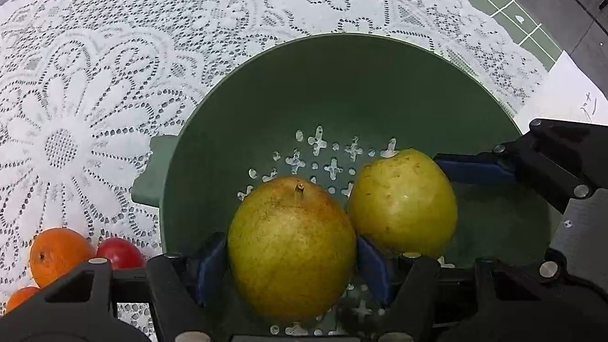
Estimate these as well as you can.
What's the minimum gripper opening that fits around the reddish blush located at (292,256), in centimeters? 5.3
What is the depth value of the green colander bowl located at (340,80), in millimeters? 210
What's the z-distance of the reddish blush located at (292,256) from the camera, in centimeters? 12.0
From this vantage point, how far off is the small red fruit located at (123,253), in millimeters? 179
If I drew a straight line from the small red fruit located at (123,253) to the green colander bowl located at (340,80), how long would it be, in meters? 0.168
